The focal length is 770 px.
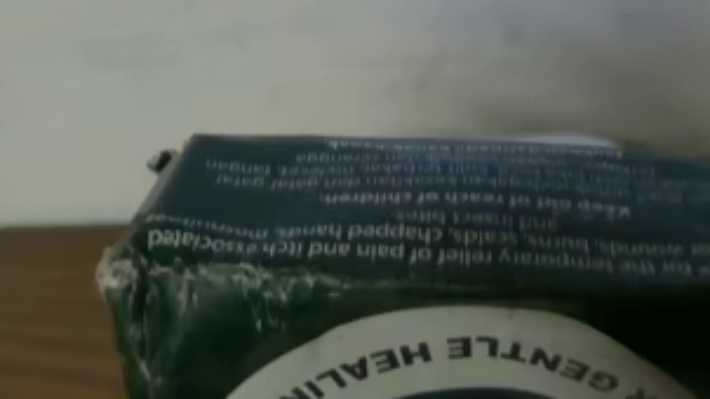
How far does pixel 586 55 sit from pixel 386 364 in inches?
6.07

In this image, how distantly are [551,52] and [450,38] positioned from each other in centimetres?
2.8

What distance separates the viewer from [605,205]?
7.2 centimetres

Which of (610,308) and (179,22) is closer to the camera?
(610,308)

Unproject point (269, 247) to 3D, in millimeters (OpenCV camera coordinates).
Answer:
(-7, 4, 68)

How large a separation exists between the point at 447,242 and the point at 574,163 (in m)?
0.020

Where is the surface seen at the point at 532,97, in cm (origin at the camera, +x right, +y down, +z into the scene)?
(5.1, -2.9, 21.4)

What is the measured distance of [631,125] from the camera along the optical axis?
21.8cm

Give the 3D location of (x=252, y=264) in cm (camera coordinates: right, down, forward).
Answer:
(-0.8, 0.5, 6.6)

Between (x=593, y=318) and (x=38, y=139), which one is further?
(x=38, y=139)

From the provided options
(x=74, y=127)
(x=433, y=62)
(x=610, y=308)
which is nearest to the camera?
(x=610, y=308)

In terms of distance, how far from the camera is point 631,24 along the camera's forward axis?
0.188 m

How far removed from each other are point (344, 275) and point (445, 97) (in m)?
0.162

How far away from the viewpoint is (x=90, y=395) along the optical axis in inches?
10.58

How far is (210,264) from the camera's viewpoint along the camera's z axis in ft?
0.220

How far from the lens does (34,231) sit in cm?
31.8

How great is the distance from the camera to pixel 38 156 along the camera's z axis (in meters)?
0.276

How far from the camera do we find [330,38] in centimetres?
20.8

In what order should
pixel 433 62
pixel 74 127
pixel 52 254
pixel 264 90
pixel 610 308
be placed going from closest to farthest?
1. pixel 610 308
2. pixel 433 62
3. pixel 264 90
4. pixel 74 127
5. pixel 52 254

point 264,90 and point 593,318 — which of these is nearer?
point 593,318

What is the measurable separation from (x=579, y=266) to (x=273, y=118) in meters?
0.184

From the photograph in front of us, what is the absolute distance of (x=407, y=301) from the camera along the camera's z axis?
64mm
